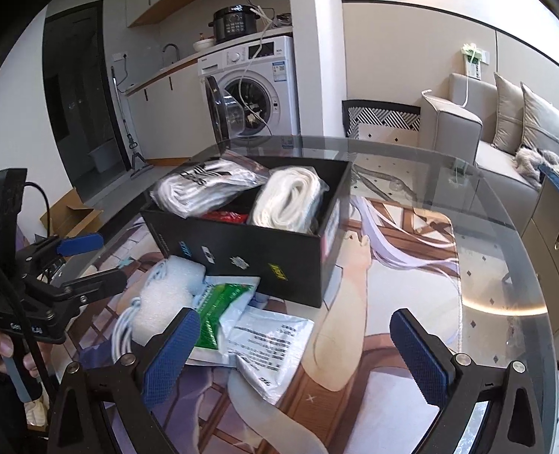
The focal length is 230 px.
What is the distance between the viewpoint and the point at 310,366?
136 mm

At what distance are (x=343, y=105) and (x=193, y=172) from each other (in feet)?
4.81

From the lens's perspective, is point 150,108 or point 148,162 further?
point 148,162

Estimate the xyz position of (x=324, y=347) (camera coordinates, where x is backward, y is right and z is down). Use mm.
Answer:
(-146, 32, 86)

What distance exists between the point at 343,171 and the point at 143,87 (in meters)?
2.20

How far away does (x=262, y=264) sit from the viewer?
0.541 feet

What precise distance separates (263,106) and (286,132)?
7.98 inches

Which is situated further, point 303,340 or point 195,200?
point 195,200

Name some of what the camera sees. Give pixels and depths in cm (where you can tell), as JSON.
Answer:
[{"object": "white printed pouch", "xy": [273, 343], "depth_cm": 14.6}, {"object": "round glass table", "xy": [491, 250]}]

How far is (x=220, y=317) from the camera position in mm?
153

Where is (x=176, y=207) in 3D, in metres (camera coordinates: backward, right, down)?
(-0.174, -0.084, -0.017)

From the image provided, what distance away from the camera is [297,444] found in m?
0.09

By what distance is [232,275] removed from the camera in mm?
194

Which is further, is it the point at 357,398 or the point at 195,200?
the point at 195,200

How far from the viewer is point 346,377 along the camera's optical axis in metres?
0.12

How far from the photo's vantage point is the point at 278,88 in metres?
1.03

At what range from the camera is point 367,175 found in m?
0.47

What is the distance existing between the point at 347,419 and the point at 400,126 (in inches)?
65.28
